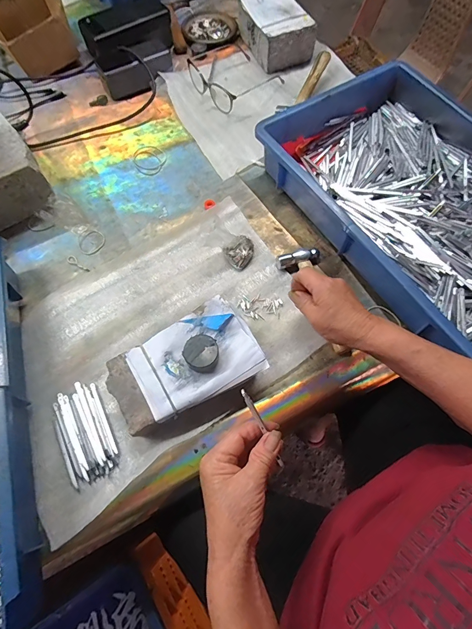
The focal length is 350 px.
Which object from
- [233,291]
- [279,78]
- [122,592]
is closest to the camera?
[233,291]

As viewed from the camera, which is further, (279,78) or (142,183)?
(279,78)

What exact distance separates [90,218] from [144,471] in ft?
1.194

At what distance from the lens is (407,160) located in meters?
0.527

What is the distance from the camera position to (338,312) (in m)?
0.367

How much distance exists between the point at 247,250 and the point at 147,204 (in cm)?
17.8

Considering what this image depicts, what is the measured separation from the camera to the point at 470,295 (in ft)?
1.403

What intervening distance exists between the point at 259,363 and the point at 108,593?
1.529 ft

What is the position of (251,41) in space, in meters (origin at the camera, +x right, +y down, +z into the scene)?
(0.029, -0.517, 0.656)

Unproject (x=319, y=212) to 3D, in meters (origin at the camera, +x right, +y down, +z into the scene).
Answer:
(0.120, -0.146, 0.497)

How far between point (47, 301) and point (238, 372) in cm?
26.4

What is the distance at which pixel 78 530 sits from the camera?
353 millimetres

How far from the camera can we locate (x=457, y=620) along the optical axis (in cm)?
18.6

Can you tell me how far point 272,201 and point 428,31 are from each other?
71.1 cm

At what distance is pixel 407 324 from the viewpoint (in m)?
0.452

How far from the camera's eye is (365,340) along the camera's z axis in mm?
361

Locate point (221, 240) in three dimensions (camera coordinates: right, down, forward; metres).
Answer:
(-0.020, -0.100, 0.469)

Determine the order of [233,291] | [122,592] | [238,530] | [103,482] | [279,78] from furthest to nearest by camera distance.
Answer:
[279,78] → [122,592] → [233,291] → [103,482] → [238,530]

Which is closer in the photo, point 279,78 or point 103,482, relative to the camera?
point 103,482

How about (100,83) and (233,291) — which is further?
(100,83)

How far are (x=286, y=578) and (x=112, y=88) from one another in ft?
2.616

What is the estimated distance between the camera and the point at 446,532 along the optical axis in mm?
233

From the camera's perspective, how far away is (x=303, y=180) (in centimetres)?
45.9
